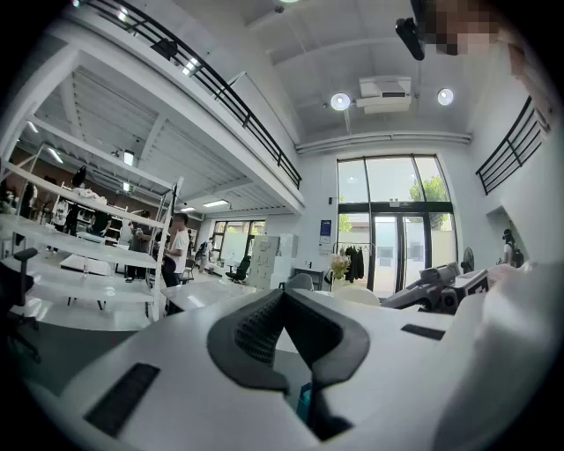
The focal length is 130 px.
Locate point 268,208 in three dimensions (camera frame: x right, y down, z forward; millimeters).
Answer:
(-491, -624, 4696)

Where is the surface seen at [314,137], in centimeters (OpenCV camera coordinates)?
(122.2, -337.6, 451.1)

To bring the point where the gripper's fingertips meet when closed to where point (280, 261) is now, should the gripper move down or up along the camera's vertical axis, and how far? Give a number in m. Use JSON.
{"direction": "down", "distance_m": 0.898}

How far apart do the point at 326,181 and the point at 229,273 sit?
425.5cm

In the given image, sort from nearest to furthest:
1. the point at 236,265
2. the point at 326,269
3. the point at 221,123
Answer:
the point at 221,123 → the point at 326,269 → the point at 236,265

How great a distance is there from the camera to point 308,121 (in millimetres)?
4095

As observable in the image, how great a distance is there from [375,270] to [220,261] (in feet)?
18.397

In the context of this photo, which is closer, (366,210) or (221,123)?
(221,123)

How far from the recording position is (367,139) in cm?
338.5

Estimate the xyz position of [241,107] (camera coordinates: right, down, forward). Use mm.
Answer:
(-818, -2404, 2137)

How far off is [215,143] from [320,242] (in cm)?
330.4

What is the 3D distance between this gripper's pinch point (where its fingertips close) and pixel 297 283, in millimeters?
2114

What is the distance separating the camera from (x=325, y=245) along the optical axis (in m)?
3.564

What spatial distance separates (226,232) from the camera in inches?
229.55

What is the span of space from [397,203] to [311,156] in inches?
128.66

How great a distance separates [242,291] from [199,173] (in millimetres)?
3029

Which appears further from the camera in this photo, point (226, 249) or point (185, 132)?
point (226, 249)

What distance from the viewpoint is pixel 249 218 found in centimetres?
524.5

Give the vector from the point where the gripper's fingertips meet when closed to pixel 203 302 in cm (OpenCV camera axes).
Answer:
(-46.0, 38.7, 53.0)

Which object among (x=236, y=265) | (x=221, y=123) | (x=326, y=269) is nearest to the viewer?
(x=221, y=123)

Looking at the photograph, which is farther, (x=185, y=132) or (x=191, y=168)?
(x=191, y=168)

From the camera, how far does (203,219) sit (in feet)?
19.847

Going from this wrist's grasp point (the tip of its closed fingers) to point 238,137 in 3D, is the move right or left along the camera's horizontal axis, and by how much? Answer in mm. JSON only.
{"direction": "left", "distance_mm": 672}

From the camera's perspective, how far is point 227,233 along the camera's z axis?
227.36 inches

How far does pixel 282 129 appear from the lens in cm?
361.7

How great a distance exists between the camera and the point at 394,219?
10.273 feet

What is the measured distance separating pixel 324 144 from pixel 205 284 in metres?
4.941
